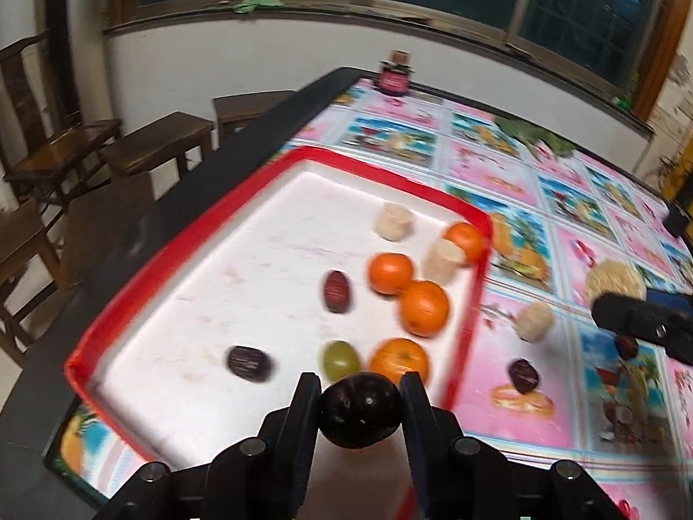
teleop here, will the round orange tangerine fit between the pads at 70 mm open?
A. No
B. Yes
B.
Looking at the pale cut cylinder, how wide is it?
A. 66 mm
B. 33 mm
B.
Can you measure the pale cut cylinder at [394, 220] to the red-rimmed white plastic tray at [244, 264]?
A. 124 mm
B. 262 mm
A.
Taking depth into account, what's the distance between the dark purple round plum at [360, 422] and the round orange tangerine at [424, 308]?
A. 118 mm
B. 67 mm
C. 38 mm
A.
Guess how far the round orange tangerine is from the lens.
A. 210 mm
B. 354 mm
A.
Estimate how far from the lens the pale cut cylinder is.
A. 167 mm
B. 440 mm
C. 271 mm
C.
